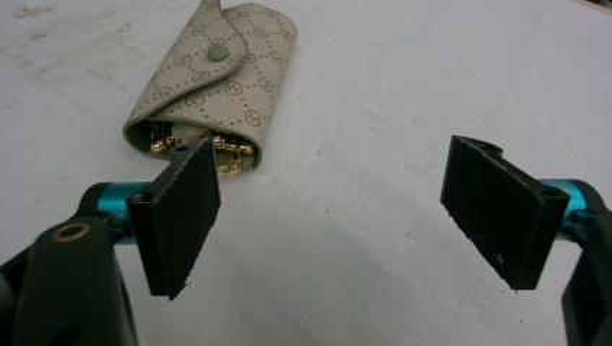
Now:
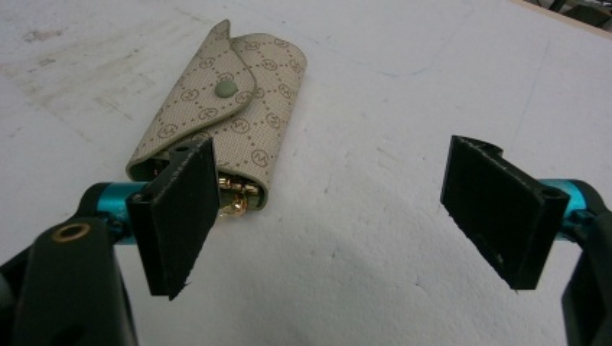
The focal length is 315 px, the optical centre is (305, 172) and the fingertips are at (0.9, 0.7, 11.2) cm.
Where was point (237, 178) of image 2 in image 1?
[231, 136]
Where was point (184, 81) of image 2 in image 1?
[176, 48]
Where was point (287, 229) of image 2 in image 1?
[282, 187]
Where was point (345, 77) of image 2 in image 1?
[335, 47]
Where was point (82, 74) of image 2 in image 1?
[75, 47]
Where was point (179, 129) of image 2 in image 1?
[173, 90]
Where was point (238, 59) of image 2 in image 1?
[230, 26]
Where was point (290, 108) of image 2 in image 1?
[282, 74]
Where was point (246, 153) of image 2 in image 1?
[239, 113]
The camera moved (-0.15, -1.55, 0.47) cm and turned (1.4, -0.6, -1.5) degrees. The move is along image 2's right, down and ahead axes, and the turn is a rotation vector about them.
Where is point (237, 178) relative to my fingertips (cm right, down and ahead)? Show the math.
Same point in image 1: (231, 136)
Lens distortion: small
With the camera's turn undone = (231, 136) rotated by (-1.4, 0.6, 1.5) degrees = (236, 142)
Disparity in y = 142 - 178 = -36 px
Pixels from centre = 142 - 172 = -30 px
Depth = (focal length * move down - pixels from centre * move ahead) / disparity = (315 * (-1.55) - (-30) * 0.47) / (-36) = (-488.25 - (-14.1)) / (-36) = -474.15 / (-36) = 13.2 cm
Right of the camera = (x - centre x) * depth / focal length = (237 - 305) * 13.2 / 315 = -2.8 cm
Down from the camera = (y - centre y) * depth / focal length = (178 - 172) * 13.2 / 315 = 0.3 cm
From the fingertips = (right, down, depth) - fingertips = (-2.8, 0.3, 13.2) - (0.9, 0.7, 11.2) = (-3.7, -0.4, 2.0) cm
Is that point where the fingertips would close? no
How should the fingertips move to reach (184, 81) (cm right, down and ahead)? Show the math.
Same point in image 1: (176, 48)
Lens distortion: small
With the camera's turn undone = (176, 48) rotated by (-1.4, 0.6, 1.5) degrees = (184, 54)
Disparity in y = 54 - 81 = -27 px
Pixels from centre = 54 - 172 = -118 px
Depth = (focal length * move down - pixels from centre * move ahead) / disparity = (315 * (-1.55) - (-118) * 0.47) / (-27) = (-488.25 - (-55.46)) / (-27) = -432.79 / (-27) = 16.0 cm
Right of the camera = (x - centre x) * depth / focal length = (184 - 305) * 16.0 / 315 = -6.1 cm
Down from the camera = (y - centre y) * depth / focal length = (81 - 172) * 16.0 / 315 = -4.6 cm
From the fingertips = (right, down, depth) - fingertips = (-6.1, -4.6, 16.0) - (0.9, 0.7, 11.2) = (-7.0, -5.3, 4.8) cm
Is that point where the fingertips would close? no
